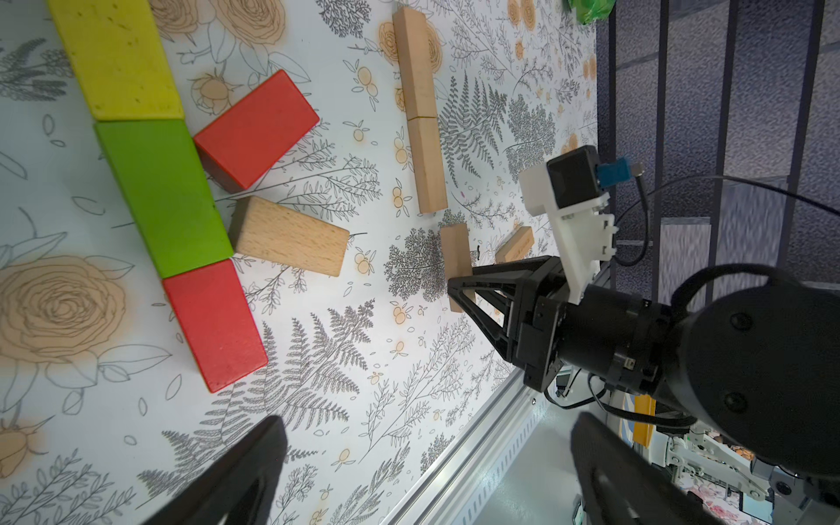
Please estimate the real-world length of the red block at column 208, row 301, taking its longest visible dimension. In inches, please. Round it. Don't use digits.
two inches
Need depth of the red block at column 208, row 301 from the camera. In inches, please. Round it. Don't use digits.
six inches
